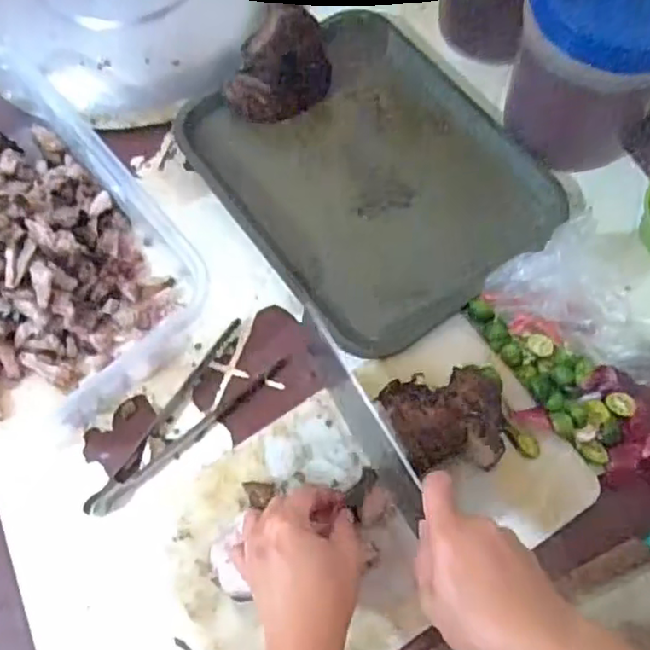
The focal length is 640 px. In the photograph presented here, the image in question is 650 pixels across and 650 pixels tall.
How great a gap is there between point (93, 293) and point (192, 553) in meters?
0.243

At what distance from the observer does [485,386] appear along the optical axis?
51.7 centimetres

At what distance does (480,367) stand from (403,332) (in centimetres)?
7.2

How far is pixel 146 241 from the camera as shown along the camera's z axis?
61.1cm

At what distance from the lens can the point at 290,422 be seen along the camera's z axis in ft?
1.764

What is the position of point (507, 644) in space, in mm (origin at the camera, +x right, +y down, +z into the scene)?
(99, 174, 347)

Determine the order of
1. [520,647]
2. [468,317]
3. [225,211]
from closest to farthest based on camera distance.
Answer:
[520,647] < [468,317] < [225,211]

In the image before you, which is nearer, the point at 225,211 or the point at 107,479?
the point at 107,479

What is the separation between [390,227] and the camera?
60.5 cm

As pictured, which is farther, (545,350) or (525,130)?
(525,130)

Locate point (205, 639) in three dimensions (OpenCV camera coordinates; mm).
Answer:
(-90, 236, 480)

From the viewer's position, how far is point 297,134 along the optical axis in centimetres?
64.6

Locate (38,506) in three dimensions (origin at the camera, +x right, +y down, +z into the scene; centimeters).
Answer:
(-23.3, 14.7, 52.1)

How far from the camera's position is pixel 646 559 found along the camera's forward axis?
604 millimetres

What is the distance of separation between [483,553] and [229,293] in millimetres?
331

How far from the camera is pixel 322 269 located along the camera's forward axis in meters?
0.585

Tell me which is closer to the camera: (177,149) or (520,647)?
(520,647)

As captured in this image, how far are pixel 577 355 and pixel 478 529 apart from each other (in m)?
0.211

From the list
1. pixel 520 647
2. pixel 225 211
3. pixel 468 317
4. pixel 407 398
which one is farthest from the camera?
pixel 225 211

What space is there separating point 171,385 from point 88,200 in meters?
0.205

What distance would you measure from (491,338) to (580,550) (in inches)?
7.13

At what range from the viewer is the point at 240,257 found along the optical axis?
1.985 feet

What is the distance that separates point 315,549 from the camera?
40.7 cm
